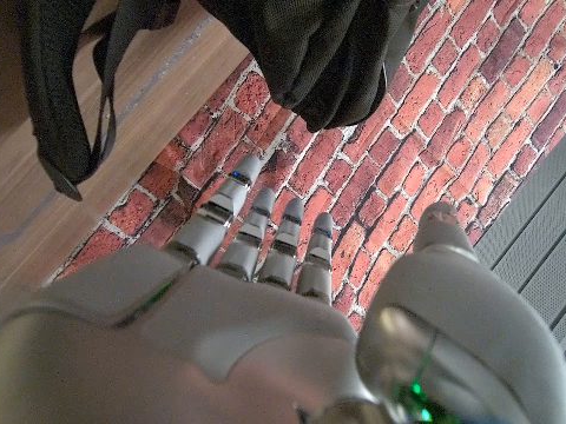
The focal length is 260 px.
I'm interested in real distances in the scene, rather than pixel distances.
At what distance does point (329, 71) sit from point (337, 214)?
0.517 metres

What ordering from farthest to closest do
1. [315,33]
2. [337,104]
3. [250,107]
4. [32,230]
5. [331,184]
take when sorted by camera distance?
[331,184] > [250,107] > [32,230] > [337,104] > [315,33]

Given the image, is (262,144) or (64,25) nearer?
(64,25)

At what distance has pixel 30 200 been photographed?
0.326 metres

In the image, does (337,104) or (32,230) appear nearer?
(337,104)

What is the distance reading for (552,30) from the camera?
728 mm

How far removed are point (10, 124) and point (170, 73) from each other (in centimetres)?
19.4

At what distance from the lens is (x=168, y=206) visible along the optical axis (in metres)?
0.651

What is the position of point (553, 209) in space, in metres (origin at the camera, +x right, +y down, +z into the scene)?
(1.549, -0.017, 1.346)

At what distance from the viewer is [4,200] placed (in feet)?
0.944

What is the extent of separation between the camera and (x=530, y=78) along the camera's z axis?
29.00 inches

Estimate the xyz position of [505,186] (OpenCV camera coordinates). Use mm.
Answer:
(713, -75, 772)

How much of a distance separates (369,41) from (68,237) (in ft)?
1.957

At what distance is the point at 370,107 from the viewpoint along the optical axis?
223mm

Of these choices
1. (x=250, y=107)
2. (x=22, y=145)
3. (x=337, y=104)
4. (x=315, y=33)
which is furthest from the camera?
(x=250, y=107)

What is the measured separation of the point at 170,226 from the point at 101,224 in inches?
5.32

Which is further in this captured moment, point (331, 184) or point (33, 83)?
point (331, 184)

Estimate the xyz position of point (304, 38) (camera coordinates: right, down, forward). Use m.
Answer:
(0.014, -0.097, 0.161)

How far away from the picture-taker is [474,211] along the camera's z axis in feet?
2.516

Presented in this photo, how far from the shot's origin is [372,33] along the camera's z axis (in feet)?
0.519

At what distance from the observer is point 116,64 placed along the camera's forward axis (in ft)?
0.649

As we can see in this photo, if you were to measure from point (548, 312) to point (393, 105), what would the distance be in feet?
4.042

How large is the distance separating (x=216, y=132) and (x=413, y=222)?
580 mm
